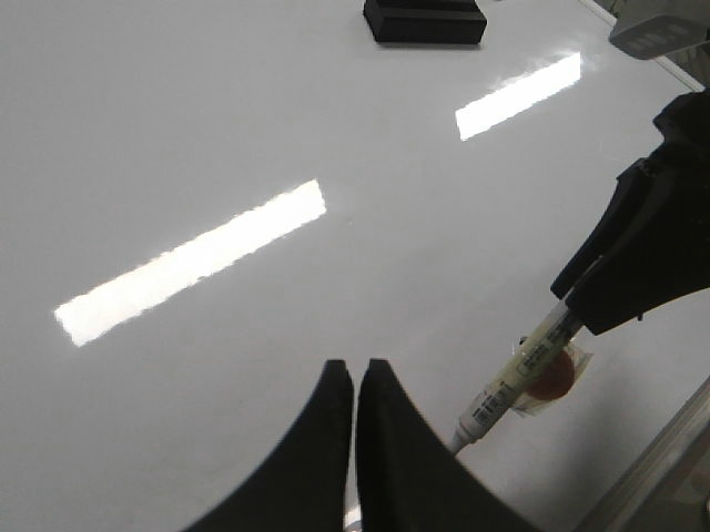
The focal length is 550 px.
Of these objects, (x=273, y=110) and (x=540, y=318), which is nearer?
(x=540, y=318)

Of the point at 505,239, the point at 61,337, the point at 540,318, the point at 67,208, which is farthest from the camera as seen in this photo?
the point at 505,239

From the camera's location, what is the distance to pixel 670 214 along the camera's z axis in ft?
0.747

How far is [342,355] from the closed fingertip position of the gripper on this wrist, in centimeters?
23.8

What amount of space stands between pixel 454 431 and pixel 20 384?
0.247m

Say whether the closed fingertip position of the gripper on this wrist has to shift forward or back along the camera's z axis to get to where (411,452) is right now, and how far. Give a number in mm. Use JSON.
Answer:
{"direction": "back", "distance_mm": 38}

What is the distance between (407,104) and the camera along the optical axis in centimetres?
51.1

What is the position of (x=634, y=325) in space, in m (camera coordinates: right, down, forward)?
(0.213, 0.062, 0.422)

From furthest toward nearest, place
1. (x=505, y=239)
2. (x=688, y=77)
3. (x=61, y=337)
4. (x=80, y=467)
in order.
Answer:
1. (x=688, y=77)
2. (x=505, y=239)
3. (x=61, y=337)
4. (x=80, y=467)

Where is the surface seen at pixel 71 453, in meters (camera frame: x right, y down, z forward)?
(-0.147, 0.109, 0.286)

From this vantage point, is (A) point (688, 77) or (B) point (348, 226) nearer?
(B) point (348, 226)

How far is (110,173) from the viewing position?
391 millimetres

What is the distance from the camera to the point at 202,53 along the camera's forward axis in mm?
486

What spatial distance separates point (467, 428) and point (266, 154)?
260 millimetres

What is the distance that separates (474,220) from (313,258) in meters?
0.142

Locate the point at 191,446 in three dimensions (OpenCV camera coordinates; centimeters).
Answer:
(-9.0, 11.1, 30.1)

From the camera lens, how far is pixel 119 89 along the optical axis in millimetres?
439

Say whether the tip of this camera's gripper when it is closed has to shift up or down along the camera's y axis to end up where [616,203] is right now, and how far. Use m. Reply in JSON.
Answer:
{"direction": "up", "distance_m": 0.053}

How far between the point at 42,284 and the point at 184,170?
0.125m

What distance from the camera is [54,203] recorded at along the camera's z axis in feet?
1.205

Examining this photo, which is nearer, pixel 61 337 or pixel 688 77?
pixel 61 337

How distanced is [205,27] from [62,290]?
0.288 meters

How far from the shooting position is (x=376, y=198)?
435 millimetres

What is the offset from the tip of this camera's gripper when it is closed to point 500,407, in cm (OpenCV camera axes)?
(7.1, 4.6, 15.1)

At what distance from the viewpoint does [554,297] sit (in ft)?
1.371

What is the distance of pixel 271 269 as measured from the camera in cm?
37.6

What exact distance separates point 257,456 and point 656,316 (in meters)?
0.322
